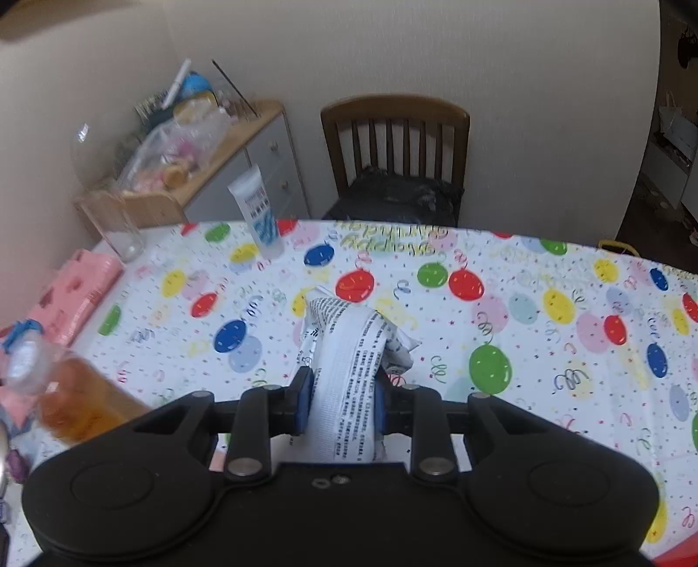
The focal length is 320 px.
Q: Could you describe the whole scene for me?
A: A black gripper is holding a crumpled white packet covered in printed text above a table with a colourful balloon-patterned cloth. A white tube, a clear glass and a bottle of orange-brown liquid are also on the table. Behind it are a wooden chair and a small drawer cabinet piled with assorted items, against a plain light wall.
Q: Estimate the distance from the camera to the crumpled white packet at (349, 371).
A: 12.3 cm
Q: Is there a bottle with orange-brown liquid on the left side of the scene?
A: Yes, there is.
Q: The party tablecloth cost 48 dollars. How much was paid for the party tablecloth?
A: 48 dollars
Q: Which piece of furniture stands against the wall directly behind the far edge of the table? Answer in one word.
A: Chair
